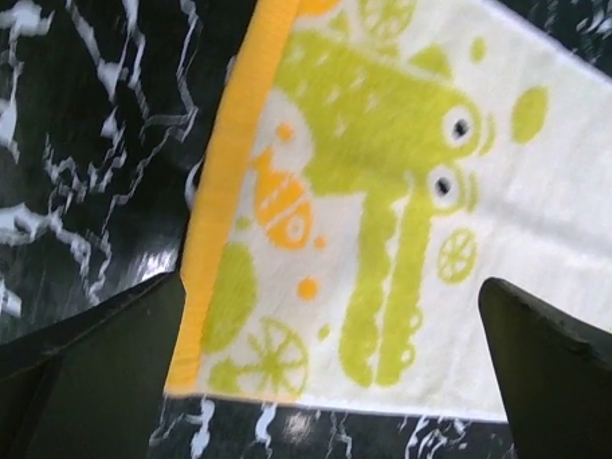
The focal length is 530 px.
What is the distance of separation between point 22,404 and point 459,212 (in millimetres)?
264

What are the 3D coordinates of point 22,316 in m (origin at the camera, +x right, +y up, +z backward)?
(-0.114, -0.035, -0.217)

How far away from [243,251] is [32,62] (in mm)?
115

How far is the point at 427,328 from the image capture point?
12.15 inches

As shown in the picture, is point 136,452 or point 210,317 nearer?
point 136,452

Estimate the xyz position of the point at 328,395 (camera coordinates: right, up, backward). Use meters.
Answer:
(0.012, -0.091, -0.288)

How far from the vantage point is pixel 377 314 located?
29.2 centimetres

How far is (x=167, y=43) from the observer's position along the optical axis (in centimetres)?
22.1

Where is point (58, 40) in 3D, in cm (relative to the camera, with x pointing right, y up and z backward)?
(-9.5, 7.2, -20.4)

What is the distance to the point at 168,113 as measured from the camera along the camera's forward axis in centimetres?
22.6

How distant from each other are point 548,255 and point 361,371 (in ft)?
0.506

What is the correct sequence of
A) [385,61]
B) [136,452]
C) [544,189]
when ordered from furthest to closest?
1. [544,189]
2. [385,61]
3. [136,452]

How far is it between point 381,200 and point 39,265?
0.537 feet

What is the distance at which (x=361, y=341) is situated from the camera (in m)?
0.290

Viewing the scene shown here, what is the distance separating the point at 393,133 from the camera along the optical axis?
0.276 m

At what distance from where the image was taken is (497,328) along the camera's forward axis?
0.135 m

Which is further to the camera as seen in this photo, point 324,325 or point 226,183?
point 324,325

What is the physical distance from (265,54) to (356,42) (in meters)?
0.049

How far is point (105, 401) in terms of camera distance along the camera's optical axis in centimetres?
10.3

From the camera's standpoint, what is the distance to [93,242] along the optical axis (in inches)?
8.79

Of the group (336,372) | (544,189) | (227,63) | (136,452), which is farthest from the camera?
(544,189)

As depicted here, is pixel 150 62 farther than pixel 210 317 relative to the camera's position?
No
